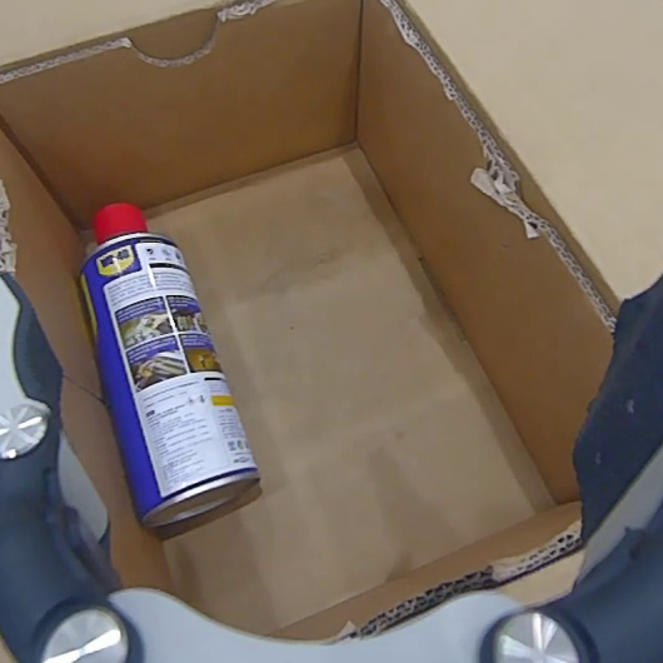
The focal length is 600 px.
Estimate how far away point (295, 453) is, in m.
0.362
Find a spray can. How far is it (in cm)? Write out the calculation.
Location: (177, 423)
Endpoints: (103, 378), (212, 340)
Size in the image = sqrt((212 - 103)**2 + (378 - 340)**2) = 115 px
True size ~ 6.1 cm
Distance = focal length * true size / size in the image = 600 * 6.1 / 115 = 31.8 cm
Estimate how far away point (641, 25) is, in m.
0.300
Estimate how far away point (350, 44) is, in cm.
38.0
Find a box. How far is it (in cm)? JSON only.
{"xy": [410, 172], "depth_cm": 38.4}
